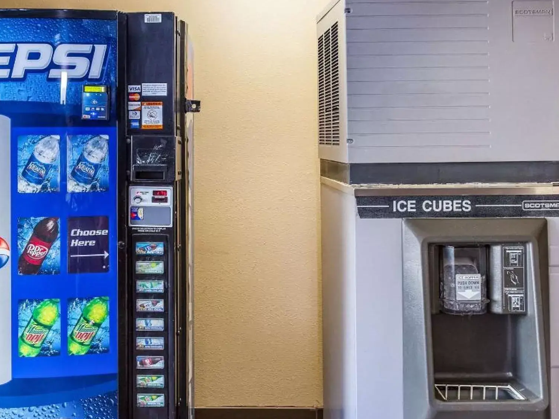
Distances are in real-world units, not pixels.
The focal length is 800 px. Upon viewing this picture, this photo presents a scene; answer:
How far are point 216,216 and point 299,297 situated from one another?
0.50 meters

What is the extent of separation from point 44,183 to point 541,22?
152cm

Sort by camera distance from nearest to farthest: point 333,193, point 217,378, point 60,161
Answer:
point 60,161
point 333,193
point 217,378

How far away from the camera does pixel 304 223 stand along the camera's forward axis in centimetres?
352

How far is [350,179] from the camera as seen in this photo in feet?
8.18

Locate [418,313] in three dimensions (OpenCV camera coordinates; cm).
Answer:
(40, 30, 236)

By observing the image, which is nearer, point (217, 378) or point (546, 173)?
point (546, 173)

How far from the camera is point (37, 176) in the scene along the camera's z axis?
2.17 meters

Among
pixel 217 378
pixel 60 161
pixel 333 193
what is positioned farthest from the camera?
pixel 217 378

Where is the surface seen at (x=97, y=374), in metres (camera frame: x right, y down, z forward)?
(-0.52, 0.47, 2.25)

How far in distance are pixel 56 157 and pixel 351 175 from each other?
0.89 m

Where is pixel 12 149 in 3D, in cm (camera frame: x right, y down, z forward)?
(-73, -17, 215)

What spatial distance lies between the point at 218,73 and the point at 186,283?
126 centimetres

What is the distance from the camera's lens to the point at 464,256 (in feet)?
7.79

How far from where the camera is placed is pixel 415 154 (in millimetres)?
2457

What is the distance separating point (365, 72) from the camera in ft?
8.00

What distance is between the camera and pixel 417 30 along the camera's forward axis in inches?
96.0

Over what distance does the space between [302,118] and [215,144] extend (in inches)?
15.5

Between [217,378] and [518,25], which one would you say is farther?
[217,378]

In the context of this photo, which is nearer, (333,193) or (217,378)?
(333,193)

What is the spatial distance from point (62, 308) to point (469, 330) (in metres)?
1.20

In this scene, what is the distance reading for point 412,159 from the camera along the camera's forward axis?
8.07ft

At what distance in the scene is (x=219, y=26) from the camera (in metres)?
3.47
